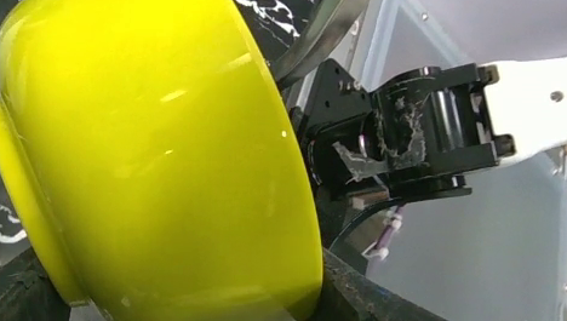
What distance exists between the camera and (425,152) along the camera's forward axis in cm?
36.0

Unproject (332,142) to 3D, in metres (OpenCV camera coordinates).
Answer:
(0.037, -0.014, 0.432)

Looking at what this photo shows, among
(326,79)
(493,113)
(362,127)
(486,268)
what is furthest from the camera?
(486,268)

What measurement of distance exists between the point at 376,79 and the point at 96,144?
0.50 metres

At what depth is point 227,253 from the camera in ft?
0.32

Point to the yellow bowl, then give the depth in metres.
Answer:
[154,130], 0.091 metres

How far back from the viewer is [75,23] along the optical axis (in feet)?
0.31

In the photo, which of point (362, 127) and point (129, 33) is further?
point (362, 127)

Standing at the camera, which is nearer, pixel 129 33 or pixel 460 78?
pixel 129 33

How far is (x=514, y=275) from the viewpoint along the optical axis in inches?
26.96

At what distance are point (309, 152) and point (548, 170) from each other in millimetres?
522

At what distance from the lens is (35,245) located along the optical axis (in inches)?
4.03

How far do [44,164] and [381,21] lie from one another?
0.54 meters

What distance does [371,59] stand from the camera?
0.56 meters

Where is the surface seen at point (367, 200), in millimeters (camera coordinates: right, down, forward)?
(64, 32, 427)

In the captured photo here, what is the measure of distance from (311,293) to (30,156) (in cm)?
6.3

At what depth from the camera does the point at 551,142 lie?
1.130 ft

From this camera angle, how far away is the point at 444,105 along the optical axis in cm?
35.5
